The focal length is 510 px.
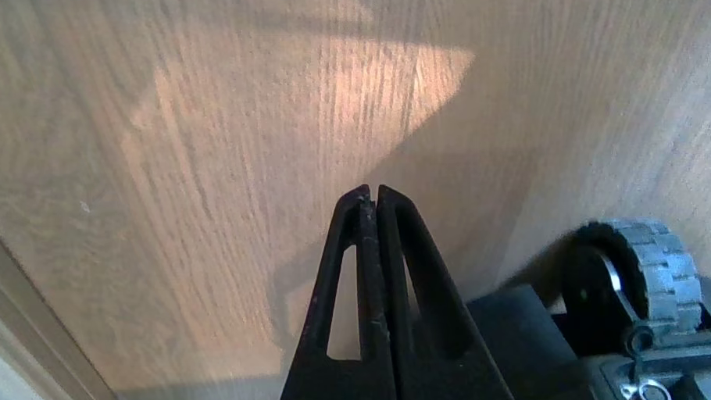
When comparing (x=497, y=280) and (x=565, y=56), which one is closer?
(x=565, y=56)

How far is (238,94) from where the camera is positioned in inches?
15.05

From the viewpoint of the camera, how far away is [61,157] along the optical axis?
0.394m

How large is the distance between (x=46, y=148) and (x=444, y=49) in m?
0.313

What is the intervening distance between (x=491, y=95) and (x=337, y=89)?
4.95 inches

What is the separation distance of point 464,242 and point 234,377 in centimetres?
37.2

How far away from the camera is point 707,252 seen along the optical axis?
2.029ft

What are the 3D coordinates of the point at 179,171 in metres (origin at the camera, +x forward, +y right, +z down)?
(0.424, -0.149, -0.023)

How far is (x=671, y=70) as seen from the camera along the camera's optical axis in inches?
16.85

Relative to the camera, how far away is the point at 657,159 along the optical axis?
1.639ft

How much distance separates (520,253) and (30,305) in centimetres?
51.4

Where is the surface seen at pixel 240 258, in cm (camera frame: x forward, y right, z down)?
(51.3, -11.9, 6.1)

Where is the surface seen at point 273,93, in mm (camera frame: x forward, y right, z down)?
(387, -63, -79)

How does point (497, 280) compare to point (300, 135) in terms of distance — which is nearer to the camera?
point (300, 135)

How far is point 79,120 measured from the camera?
374 millimetres

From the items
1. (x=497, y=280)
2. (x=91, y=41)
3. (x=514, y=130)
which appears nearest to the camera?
(x=91, y=41)

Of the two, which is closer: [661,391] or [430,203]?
[661,391]

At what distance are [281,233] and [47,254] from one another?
22.2 centimetres

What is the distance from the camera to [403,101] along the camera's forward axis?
1.345ft

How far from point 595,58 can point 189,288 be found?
43.5cm

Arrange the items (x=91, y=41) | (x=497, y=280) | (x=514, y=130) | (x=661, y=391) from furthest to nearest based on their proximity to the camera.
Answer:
(x=497, y=280) → (x=514, y=130) → (x=661, y=391) → (x=91, y=41)

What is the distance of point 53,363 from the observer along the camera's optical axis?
518 mm

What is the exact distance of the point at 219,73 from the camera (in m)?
0.369
